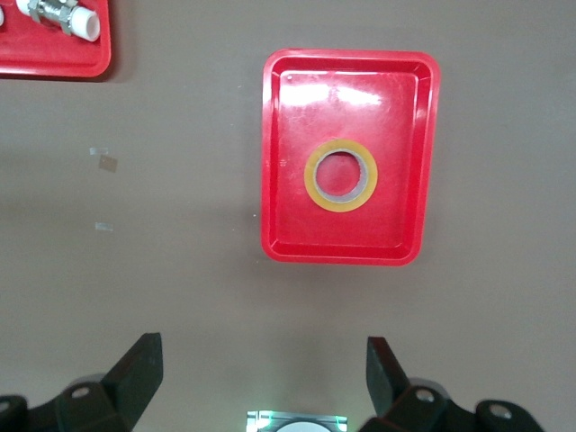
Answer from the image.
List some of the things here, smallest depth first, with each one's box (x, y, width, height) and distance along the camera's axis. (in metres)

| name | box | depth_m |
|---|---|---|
| yellow tape roll | [304, 139, 74, 73] | 0.538 |
| red plastic tray | [0, 0, 112, 77] | 0.548 |
| red plastic tray | [261, 50, 179, 216] | 0.550 |

